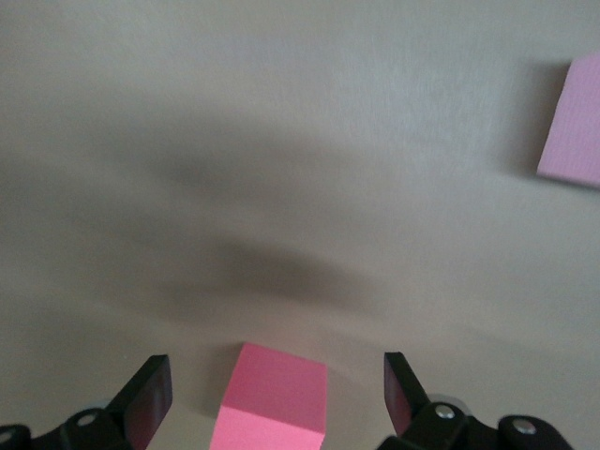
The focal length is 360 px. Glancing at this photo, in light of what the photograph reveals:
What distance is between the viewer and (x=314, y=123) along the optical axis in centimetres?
20.9

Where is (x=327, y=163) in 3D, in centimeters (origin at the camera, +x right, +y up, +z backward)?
(1.5, 3.7, -21.4)

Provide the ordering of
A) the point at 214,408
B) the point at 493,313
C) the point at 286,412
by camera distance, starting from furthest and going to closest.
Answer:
the point at 214,408 → the point at 493,313 → the point at 286,412

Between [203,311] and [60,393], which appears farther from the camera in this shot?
[60,393]

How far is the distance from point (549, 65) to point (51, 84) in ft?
0.934

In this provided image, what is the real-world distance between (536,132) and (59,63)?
0.278 meters

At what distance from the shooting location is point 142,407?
122 mm

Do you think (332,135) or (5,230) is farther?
(5,230)

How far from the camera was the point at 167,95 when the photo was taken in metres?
0.213

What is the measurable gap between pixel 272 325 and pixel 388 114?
152mm

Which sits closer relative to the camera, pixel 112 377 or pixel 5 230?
pixel 5 230

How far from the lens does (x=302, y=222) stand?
22.4cm

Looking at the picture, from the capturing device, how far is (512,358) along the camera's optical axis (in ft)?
0.766

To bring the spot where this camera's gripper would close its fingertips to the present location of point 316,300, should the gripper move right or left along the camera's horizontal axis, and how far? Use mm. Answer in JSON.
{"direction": "right", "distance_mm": 20}

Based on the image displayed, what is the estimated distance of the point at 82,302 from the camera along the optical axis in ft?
0.835

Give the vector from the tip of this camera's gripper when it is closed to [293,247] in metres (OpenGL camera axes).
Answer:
(0.006, 0.046, -0.065)

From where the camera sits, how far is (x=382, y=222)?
219 mm

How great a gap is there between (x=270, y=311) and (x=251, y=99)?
0.441ft

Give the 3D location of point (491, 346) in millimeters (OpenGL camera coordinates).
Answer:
(123, -78, -233)

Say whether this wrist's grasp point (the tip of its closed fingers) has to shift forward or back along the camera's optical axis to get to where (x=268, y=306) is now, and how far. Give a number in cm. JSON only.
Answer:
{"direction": "forward", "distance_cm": 7.7}

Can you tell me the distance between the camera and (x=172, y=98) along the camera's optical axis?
0.701 feet

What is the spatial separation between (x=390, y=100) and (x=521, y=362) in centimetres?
18.7

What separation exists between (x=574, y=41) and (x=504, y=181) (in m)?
0.076

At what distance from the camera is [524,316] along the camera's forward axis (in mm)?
226

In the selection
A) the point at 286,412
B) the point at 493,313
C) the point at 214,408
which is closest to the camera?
the point at 286,412

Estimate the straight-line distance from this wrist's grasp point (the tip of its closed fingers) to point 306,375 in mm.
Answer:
79

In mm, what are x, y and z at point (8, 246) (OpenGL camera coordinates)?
(-203, -14, -249)
